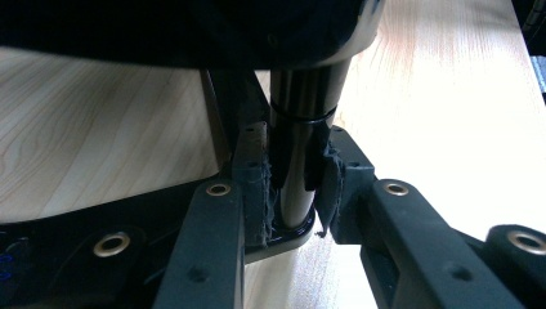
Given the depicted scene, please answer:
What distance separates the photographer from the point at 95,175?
5.50 inches

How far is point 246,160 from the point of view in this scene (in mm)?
84

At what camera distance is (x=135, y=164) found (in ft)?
0.474

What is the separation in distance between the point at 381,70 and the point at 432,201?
0.330 feet

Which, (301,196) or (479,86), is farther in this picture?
(479,86)

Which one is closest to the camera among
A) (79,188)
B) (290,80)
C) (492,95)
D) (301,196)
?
(290,80)

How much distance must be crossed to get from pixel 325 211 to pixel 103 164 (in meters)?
0.118

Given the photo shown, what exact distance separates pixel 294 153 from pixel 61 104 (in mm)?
160

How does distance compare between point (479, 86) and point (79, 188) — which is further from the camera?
point (479, 86)

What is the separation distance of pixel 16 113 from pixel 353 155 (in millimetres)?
193

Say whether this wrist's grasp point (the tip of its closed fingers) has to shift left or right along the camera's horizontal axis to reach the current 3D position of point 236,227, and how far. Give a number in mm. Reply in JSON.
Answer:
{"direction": "left", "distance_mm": 18}

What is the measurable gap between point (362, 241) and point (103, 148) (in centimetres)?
13.9

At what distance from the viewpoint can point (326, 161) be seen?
0.295ft

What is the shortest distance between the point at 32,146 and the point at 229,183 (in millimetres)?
139

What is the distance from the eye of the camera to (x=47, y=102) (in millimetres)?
169

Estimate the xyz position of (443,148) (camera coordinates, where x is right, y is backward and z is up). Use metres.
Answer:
(0.096, -0.155, 0.003)

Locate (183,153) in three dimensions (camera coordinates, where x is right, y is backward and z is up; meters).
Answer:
(-0.047, -0.149, 0.000)

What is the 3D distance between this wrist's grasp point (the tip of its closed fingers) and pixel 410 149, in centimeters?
7.9

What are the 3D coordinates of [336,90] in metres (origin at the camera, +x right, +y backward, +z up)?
(0.017, -0.074, 0.017)

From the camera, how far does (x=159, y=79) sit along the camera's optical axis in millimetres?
183

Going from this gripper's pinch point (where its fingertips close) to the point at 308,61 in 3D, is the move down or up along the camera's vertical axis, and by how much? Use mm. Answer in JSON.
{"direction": "up", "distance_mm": 25}

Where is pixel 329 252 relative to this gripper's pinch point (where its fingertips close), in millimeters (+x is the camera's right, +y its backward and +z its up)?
(14, -8, -36)

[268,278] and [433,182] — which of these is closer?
[268,278]

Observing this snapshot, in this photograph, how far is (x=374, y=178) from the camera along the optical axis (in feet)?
0.267

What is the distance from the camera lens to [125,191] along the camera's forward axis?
0.443 feet

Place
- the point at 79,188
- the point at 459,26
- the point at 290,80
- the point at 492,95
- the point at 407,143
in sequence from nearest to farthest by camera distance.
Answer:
the point at 290,80 < the point at 79,188 < the point at 407,143 < the point at 492,95 < the point at 459,26

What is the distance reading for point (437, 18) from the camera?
9.33 inches
